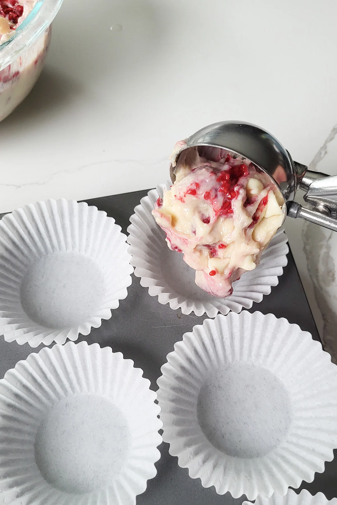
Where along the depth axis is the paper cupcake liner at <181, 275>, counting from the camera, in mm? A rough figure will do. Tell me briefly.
Looks like 345 mm.
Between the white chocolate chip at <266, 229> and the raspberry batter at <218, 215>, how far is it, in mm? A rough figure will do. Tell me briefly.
I'd say 21 mm.
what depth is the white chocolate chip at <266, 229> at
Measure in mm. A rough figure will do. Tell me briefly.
Around 301 mm.
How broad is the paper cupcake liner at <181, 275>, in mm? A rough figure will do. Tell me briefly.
roughly 69 mm
